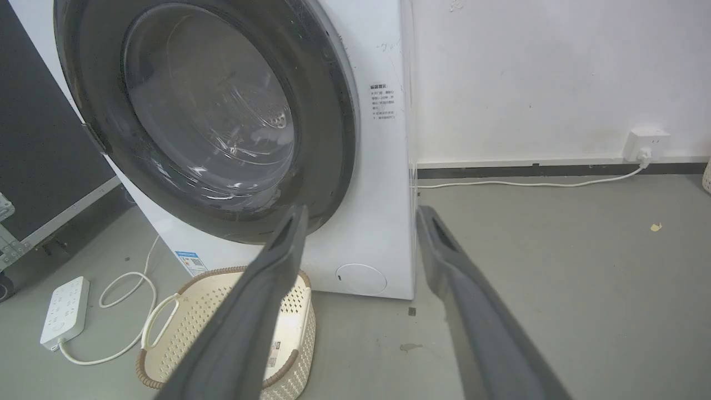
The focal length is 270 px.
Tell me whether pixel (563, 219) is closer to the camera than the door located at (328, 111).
no
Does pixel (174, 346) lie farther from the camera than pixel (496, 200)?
no
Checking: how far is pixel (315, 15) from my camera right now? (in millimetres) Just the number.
286
